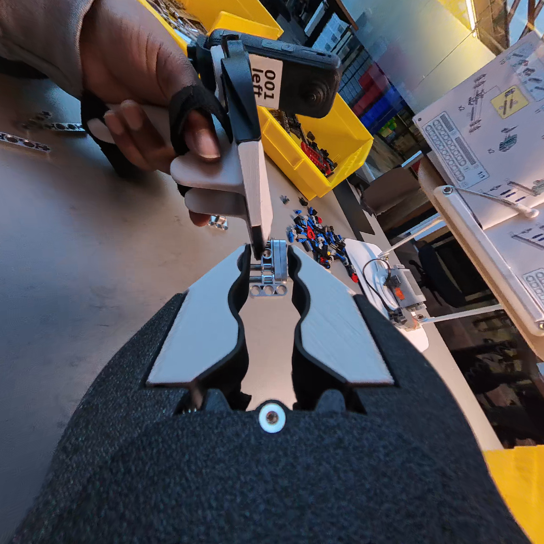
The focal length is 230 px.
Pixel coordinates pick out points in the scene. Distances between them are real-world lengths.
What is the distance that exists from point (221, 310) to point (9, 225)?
0.155 meters

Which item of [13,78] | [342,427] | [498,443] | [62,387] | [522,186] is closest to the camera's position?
[342,427]

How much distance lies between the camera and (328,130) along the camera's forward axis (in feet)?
1.837

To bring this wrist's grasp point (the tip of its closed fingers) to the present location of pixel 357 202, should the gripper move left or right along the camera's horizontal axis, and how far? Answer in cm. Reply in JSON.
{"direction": "right", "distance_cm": 22.1}

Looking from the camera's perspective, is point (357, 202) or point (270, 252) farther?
point (357, 202)

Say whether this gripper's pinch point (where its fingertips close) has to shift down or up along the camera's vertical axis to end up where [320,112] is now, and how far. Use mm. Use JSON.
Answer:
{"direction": "up", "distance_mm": 134}

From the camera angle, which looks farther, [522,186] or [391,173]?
[391,173]

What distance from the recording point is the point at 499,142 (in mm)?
276

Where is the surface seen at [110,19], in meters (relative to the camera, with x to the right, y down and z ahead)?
(-0.094, -0.148, 0.134)

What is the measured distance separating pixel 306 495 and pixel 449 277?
2.452 m

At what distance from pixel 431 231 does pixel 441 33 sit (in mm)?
2847

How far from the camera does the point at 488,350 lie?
149.3 centimetres

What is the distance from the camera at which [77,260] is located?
152 millimetres

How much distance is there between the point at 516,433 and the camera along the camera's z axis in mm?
1551

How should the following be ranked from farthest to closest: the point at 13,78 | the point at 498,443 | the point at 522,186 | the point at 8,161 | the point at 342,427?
1. the point at 498,443
2. the point at 522,186
3. the point at 13,78
4. the point at 8,161
5. the point at 342,427

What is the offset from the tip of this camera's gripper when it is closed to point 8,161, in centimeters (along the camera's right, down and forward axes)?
(-17.7, -6.0, 0.1)

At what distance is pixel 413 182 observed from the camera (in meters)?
2.208

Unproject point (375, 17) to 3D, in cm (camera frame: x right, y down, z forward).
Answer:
(173.2, -427.1, 382.9)

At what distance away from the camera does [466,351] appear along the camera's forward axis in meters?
1.596

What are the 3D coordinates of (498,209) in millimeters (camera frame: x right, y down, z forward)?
(279, -77, 281)

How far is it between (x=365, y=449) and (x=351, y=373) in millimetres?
20

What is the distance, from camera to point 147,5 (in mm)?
253

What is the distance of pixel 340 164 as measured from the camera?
0.540 metres

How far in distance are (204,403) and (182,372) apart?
12 mm

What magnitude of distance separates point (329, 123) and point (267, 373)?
586 millimetres

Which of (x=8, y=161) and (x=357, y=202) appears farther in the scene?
(x=357, y=202)

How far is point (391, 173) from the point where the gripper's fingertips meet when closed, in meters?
2.262
